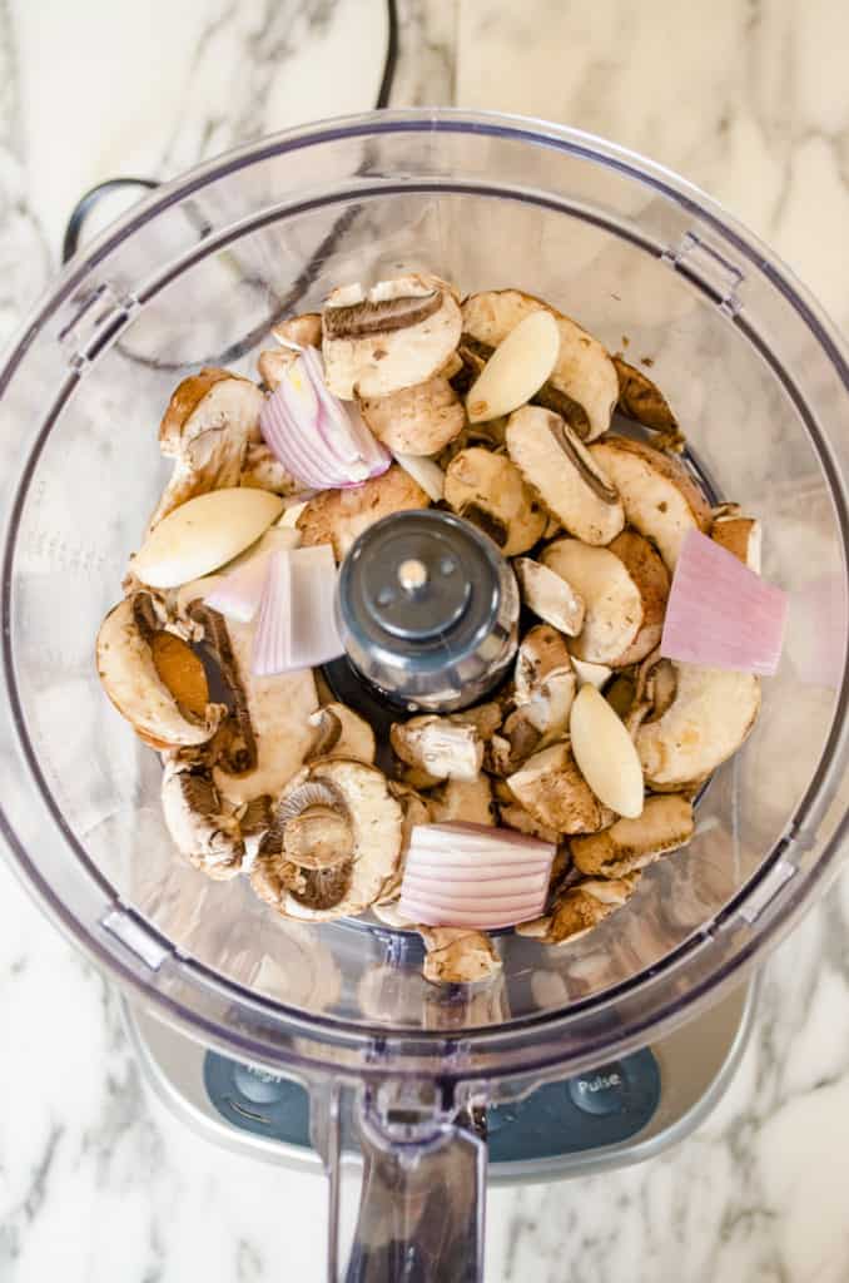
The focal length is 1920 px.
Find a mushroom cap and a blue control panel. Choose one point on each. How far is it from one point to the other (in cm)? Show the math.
Mushroom cap: at (365, 846), depth ≈ 49.5 cm
Blue control panel: at (509, 1127), depth ≈ 54.5 cm
Offset in the image plane ≈ 9.4 cm
Depth offset = 54.5 − 49.5 = 5.0 cm
Total distance = √(offset in the image plane² + depth offset²) = √(9.4² + 5.0²) = 10.6 cm
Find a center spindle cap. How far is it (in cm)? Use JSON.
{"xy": [426, 608], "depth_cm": 47.7}
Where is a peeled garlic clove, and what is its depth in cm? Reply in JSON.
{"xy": [204, 535], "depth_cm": 50.5}
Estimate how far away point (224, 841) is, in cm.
49.5
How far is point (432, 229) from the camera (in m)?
0.555
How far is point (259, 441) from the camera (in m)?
0.530
